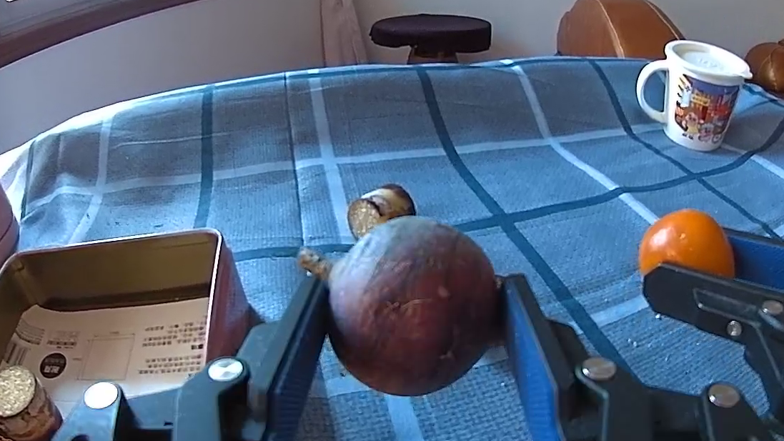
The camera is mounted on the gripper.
Give me the width of the round dark fruit, please. Report lengths in cm. Roughly is fine. Format: JSON -> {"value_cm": 4}
Compare the depth of the lidded mug and the round dark fruit; which is closer to the camera? Format: JSON -> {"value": "round dark fruit"}
